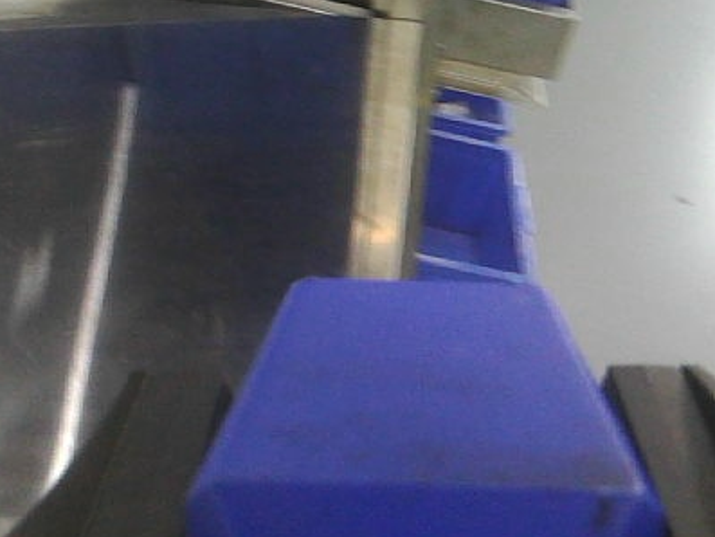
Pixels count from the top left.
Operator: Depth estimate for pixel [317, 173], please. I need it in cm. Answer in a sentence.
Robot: It's 53.7cm away.
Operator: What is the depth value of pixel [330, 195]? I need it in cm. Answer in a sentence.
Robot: It's about 51.9cm away.
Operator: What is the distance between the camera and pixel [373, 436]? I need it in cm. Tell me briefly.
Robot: 8.3cm from the camera.
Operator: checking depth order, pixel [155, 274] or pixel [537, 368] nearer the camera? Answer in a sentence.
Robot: The closer one is pixel [537, 368].
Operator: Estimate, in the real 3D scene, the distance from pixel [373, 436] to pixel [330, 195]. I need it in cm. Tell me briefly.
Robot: Close to 44.1cm.
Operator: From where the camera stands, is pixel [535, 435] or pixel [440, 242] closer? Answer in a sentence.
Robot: Pixel [535, 435] is nearer.
